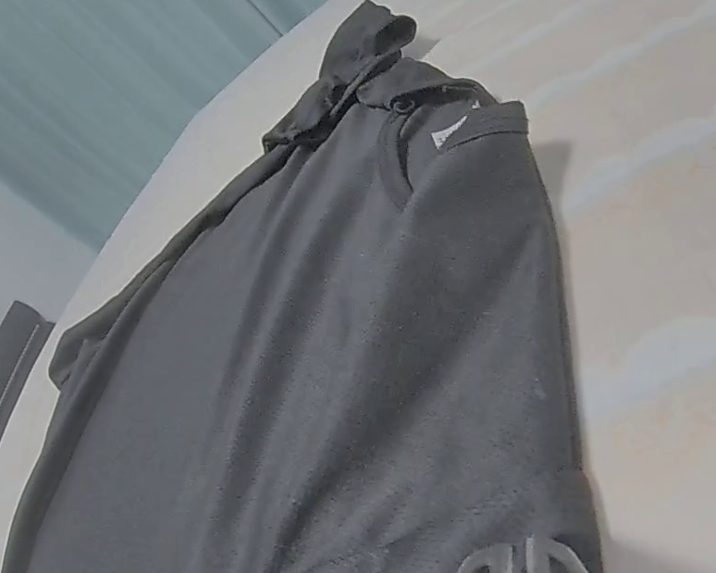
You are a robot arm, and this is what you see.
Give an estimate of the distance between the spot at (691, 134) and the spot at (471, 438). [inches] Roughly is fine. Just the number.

5

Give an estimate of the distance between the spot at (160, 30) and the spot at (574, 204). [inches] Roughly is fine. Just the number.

78

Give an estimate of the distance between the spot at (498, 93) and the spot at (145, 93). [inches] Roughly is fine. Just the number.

80

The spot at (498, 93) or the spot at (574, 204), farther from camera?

spot at (498, 93)

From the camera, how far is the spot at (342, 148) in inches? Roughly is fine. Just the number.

12

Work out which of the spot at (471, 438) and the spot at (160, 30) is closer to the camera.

spot at (471, 438)

